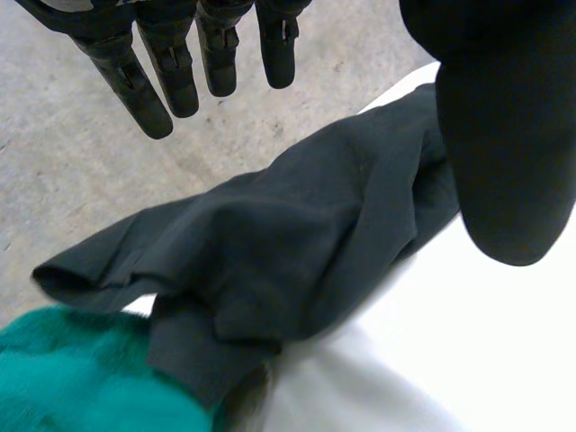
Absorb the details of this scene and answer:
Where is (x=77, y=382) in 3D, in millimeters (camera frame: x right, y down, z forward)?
(-125, 97, 208)

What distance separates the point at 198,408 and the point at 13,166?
44.9 centimetres

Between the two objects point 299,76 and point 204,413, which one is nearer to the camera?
point 204,413

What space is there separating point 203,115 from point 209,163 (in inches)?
3.18

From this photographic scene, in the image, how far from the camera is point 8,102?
18.05 inches

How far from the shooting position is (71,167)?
504 millimetres

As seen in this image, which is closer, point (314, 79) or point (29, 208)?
point (29, 208)

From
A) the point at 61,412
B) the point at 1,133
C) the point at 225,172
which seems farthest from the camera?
the point at 225,172

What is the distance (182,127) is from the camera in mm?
584

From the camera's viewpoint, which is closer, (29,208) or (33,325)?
(33,325)

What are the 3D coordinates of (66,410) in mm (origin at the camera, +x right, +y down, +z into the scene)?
(-124, 107, 195)

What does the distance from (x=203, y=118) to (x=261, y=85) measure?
13.1cm

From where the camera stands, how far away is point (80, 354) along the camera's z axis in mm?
222

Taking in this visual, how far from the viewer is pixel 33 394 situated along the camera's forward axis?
194 millimetres

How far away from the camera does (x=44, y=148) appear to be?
484mm

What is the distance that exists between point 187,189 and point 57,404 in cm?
43.5

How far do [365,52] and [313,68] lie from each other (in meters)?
0.154

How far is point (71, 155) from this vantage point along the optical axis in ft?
1.648

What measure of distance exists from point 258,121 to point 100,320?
0.491 metres

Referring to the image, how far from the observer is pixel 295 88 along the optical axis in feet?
2.269

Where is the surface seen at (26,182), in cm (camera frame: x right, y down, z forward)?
(-35.8, -5.0, 47.8)

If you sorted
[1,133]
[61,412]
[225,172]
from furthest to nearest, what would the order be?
1. [225,172]
2. [1,133]
3. [61,412]

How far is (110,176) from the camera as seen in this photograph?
0.533m
